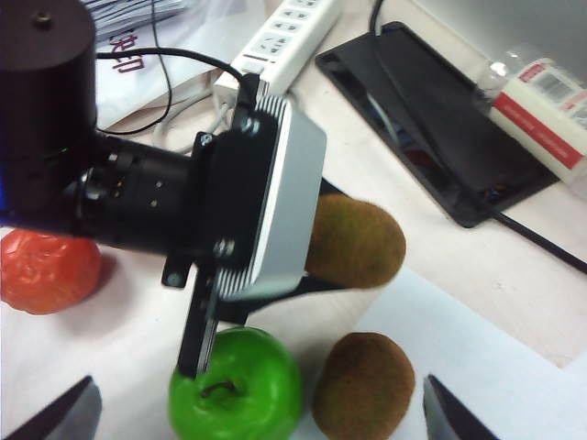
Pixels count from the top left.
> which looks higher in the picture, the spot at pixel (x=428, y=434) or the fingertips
The fingertips are higher in the picture.
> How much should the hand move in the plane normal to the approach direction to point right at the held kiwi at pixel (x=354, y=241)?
The gripper should go 3.6 cm right and 4.2 cm down.
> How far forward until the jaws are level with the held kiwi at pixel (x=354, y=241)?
Around 11.8 cm to go.
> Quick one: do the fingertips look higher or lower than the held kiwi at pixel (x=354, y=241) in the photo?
The fingertips are lower in the photo.
